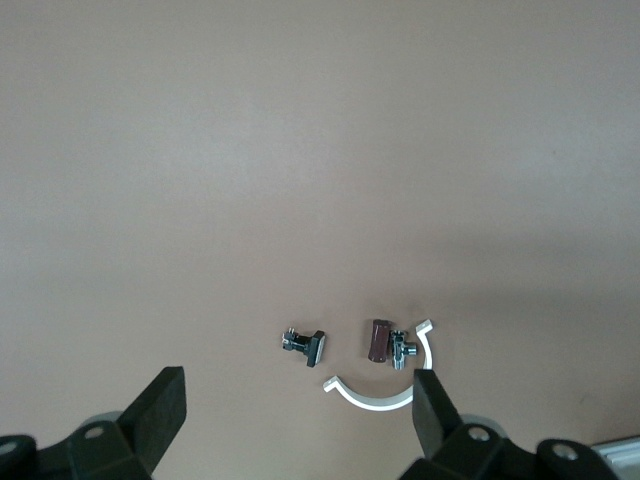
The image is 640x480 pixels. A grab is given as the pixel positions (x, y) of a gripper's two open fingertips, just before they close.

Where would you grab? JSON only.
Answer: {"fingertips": [[381, 365], [401, 323]]}

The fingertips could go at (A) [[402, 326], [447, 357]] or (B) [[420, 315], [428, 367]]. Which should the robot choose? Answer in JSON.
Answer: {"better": "B", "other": "blocked"}

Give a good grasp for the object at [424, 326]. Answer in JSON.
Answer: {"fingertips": [[411, 341], [434, 341]]}

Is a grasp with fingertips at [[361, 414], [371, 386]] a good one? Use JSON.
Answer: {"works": true}

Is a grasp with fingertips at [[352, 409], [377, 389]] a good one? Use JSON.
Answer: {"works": true}

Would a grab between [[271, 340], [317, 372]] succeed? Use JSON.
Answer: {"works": false, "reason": "slips"}

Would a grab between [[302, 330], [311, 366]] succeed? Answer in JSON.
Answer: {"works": true}

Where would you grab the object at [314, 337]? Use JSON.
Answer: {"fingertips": [[307, 325], [309, 369]]}

